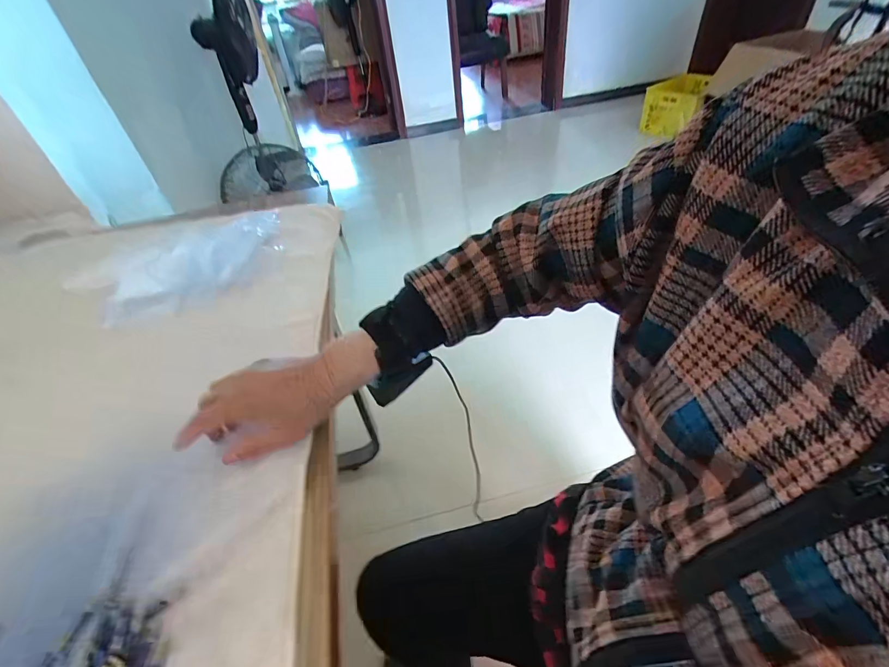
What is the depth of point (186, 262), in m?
0.594
